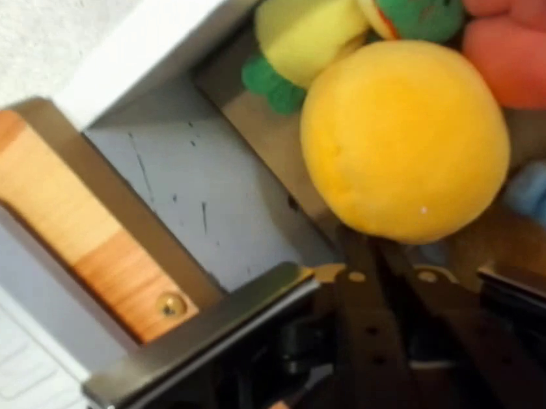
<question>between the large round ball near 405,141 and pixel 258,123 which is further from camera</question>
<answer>Pixel 258,123 is the more distant one.</answer>
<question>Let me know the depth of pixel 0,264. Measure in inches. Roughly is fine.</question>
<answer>Roughly 5in.</answer>
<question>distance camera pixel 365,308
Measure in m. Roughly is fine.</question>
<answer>It's roughly 0.10m from the lens.</answer>
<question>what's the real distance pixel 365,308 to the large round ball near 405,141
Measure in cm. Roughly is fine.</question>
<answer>Straight line: 5cm.</answer>
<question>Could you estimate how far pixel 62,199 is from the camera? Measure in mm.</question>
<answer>119mm.</answer>
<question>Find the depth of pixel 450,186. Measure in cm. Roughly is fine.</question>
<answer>It's roughly 13cm from the lens.</answer>
